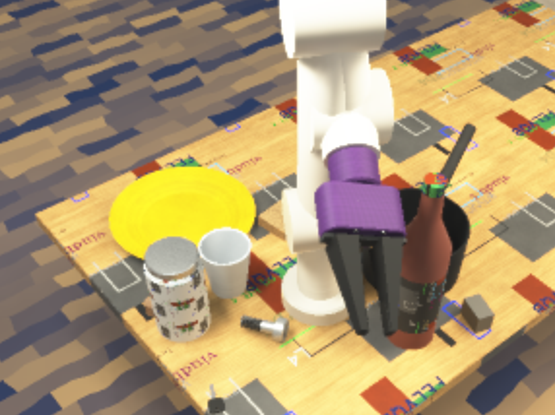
distance from camera to the bottle at 424,268?
Answer: 100.2 centimeters
Camera-to-jar at 177,287 range?
Answer: 105.7 centimeters
Determine whether the spot at pixel 173,289 or the cup at 226,251 is closer to the camera.
Answer: the spot at pixel 173,289
Please tell me whether the spot at pixel 187,328 or the spot at pixel 142,189 is farther from the camera.
Answer: the spot at pixel 142,189
What's the z-distance of the plate at 179,206 from the camera?
Answer: 136.7 centimeters
